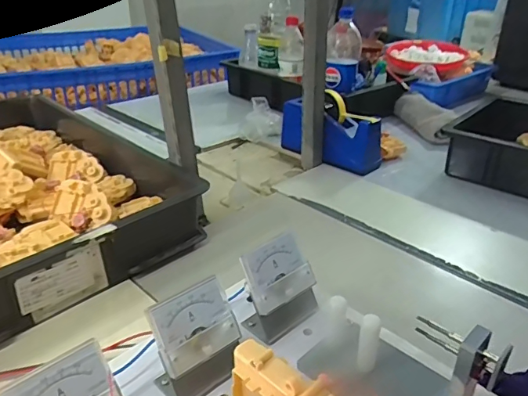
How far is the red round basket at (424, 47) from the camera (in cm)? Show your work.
Endpoints: (385, 52), (468, 57)
Physical size ≈ 26.2 cm
Apparent size = √((468 − 385)² + (57 − 52)²) = 83 px
Focal length ≈ 470 px
Depth = focal length × physical size ÷ apparent size = 470 × 26.2 ÷ 83 = 148.4 cm
